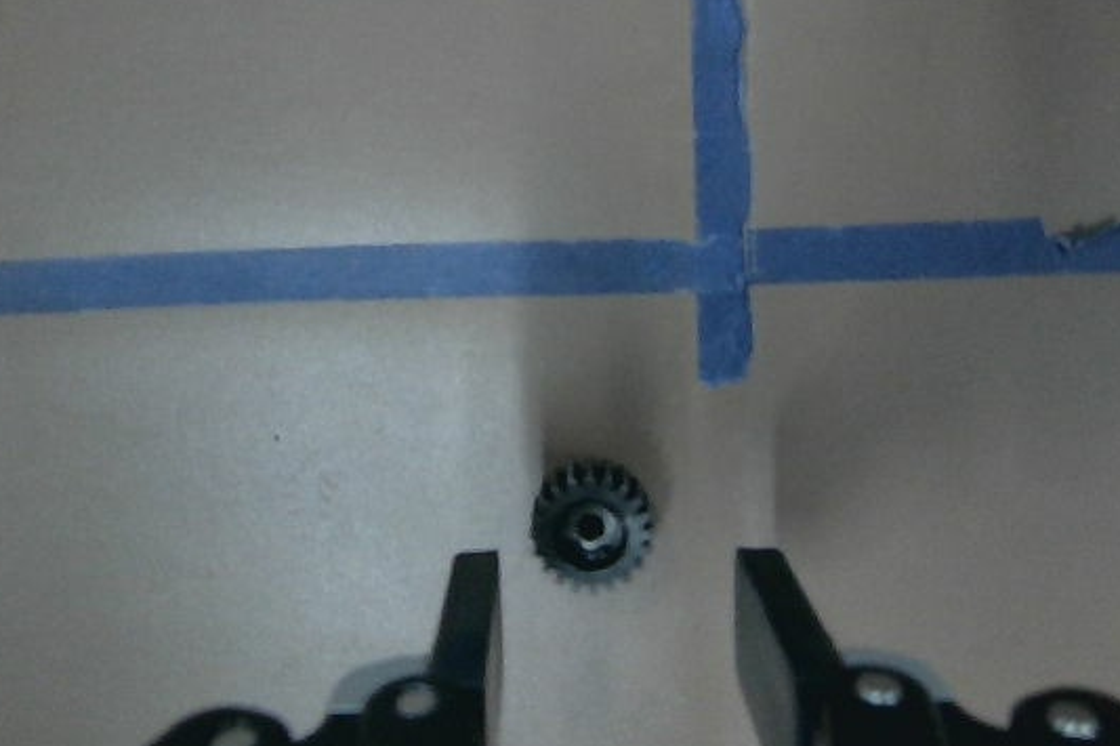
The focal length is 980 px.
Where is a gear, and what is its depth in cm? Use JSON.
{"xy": [593, 509], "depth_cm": 17.5}
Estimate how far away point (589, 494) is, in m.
0.175
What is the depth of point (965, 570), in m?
0.176
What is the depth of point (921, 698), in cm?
11.1
